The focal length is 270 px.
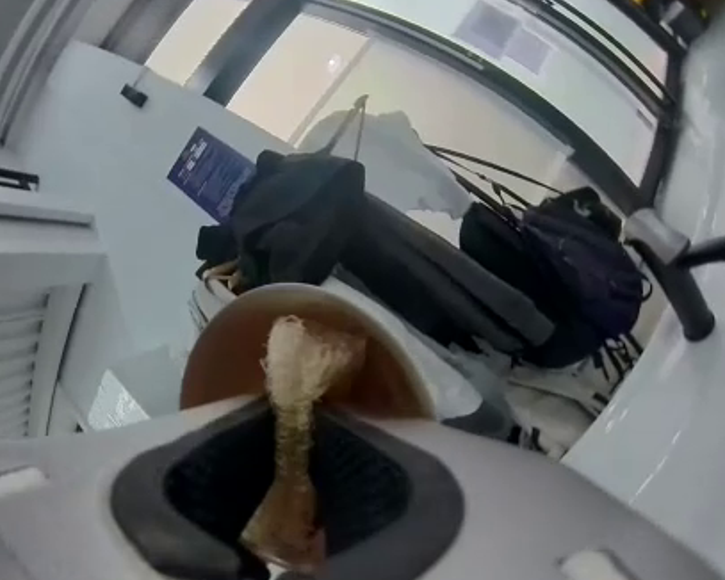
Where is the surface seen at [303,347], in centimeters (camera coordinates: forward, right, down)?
(10.1, -2.2, 2.3)

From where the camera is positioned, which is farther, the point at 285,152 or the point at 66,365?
the point at 66,365

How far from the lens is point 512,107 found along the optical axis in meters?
1.213

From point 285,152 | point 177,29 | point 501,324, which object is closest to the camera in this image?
point 501,324

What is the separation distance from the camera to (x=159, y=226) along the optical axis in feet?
3.369

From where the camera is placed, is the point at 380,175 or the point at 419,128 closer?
the point at 380,175

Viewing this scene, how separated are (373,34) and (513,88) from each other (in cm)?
85.3

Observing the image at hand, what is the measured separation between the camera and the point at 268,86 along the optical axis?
1295 millimetres

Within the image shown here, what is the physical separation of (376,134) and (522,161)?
0.982m

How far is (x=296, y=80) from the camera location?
1282 mm

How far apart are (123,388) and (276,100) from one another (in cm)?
169.1

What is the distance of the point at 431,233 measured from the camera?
0.598 metres

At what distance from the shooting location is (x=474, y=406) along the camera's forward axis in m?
0.609

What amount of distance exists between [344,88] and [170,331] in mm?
1615

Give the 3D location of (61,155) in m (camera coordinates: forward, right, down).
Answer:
(1.020, -2.146, -0.969)

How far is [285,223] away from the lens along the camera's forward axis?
52.6 cm

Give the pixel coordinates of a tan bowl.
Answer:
(239,342)

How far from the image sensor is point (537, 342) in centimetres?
58.0
